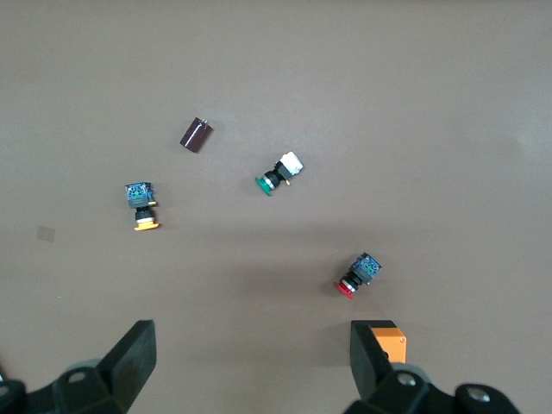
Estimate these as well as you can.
**Question:** Distance of the surface at <242, 71> from the lens? Reply in plain English.
**Answer:** Around 0.553 m.

**Question:** How far does the surface at <216, 74> lie from the point of view of this shot? Reply in plain English.
**Answer:** I'd say 0.554 m.

**Question:** what is distance of the surface at <254, 95> to the camera
Reply in plain English.
**Answer:** Around 0.557 m.

**Question:** For this image, determine the depth of the surface at <461, 188>. Reply in plain English.
**Answer:** Around 0.574 m.

**Question:** How far away from the viewer does the surface at <101, 91> sit? Reply in plain English.
**Answer:** Around 0.557 m.

**Question:** what depth is the surface at <126, 309> at
Reply in plain English.
**Answer:** Roughly 0.598 m.

